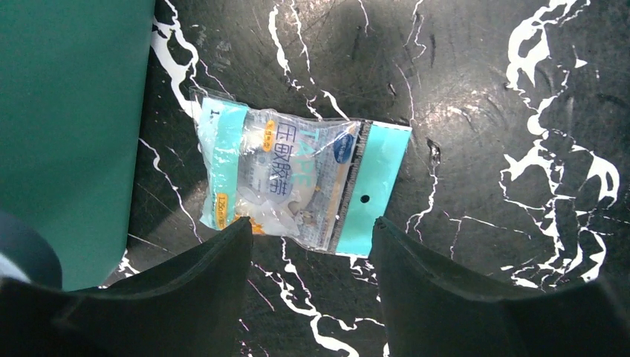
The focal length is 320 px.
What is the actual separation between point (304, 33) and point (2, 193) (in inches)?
4.71

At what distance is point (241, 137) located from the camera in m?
0.15

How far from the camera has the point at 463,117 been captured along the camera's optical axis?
0.15m

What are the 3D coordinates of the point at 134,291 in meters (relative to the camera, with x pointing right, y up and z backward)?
(-0.037, -0.023, -0.066)

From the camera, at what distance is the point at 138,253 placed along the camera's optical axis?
0.21m

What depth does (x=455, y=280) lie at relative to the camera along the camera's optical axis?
7.6 centimetres

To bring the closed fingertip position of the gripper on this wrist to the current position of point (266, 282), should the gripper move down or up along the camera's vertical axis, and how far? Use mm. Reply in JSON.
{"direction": "down", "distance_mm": 45}

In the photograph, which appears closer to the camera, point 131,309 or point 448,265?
point 131,309

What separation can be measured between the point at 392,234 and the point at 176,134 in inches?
4.73

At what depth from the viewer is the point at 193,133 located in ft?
0.54

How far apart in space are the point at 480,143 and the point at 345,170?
0.214ft

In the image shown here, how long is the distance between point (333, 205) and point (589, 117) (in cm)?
12.2

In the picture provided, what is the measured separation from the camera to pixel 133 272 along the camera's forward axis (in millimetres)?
214

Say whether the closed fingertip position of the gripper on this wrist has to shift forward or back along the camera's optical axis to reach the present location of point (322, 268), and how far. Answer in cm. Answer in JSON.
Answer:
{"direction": "forward", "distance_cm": 4.6}

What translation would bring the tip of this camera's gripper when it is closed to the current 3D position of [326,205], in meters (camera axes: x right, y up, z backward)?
(0.008, 0.007, -0.018)

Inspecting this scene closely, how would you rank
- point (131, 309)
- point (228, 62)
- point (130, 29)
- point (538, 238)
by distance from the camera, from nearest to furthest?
1. point (131, 309)
2. point (130, 29)
3. point (228, 62)
4. point (538, 238)

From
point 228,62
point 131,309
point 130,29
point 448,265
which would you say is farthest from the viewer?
point 228,62

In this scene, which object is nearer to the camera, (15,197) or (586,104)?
(15,197)

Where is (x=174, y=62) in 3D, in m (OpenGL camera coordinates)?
(-0.066, 0.056, -0.151)

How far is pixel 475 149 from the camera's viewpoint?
15.4 cm

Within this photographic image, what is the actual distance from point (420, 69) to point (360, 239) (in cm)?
9.2

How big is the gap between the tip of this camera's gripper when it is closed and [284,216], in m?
0.02

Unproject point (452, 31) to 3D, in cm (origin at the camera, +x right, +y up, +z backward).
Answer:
(5.7, 6.3, -13.3)

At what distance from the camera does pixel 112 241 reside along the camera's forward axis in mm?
178

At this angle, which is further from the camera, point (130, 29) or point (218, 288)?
point (130, 29)

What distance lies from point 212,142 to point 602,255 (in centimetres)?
21.1

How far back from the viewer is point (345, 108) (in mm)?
152
